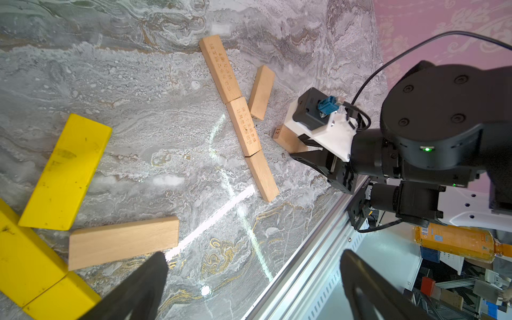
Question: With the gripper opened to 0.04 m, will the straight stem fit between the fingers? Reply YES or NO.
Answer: YES.

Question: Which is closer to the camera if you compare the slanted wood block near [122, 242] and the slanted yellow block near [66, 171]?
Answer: The slanted yellow block.

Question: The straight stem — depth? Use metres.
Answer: 0.248 m.

